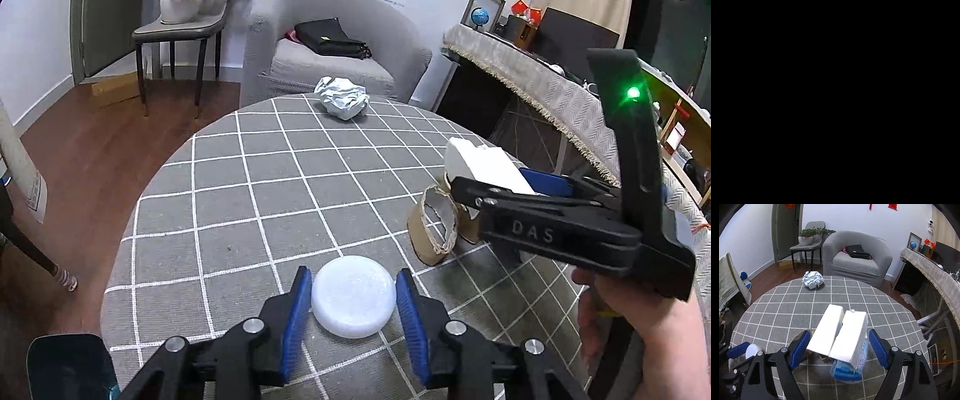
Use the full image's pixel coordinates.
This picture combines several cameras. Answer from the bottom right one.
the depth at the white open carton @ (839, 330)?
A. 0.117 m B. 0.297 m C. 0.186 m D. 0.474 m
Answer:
A.
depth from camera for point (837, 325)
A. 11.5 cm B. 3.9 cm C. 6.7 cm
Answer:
A.
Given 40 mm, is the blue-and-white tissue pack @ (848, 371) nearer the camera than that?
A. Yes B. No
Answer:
B.
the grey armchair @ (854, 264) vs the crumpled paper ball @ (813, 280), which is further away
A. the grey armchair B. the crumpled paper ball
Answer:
A.
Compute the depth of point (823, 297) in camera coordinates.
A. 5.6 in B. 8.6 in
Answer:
B.
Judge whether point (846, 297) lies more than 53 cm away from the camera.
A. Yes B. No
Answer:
B.
